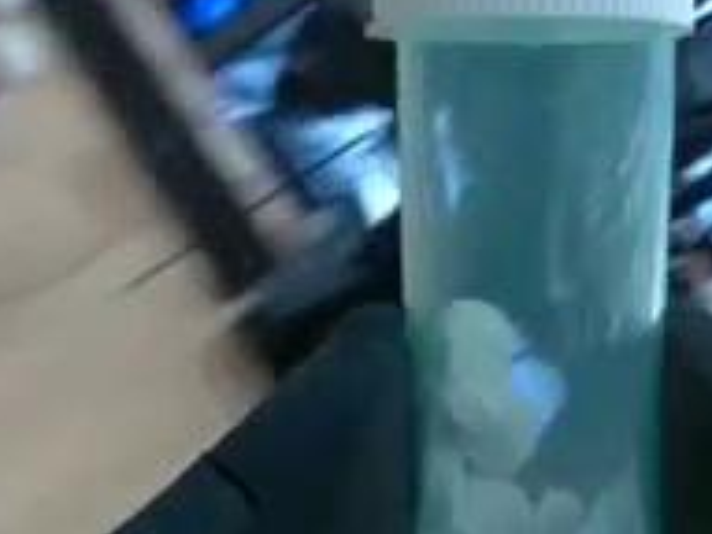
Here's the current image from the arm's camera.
the teal medicine bottle at column 532, row 368 ↔ the spot at column 617, row 12 distance	0.027 meters
camera-to-spot at column 83, row 53 distance	0.767 meters
depth at the teal medicine bottle at column 532, row 368	0.091 meters
measured distance the spot at column 176, row 250 to the spot at column 35, row 268	0.157 meters
the spot at column 53, row 16 distance from viewpoint	0.764 meters
